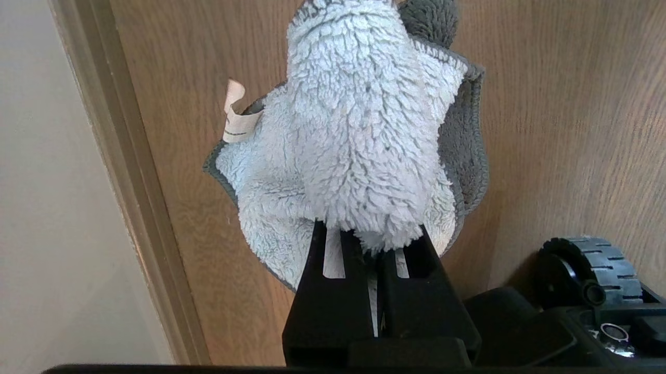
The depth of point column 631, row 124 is 0.452 meters.
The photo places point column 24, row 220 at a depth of 0.292 meters.
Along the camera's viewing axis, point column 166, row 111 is 0.439 meters out.
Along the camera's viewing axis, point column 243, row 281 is 0.557 meters out.
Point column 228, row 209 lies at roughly 0.502 meters from the camera.
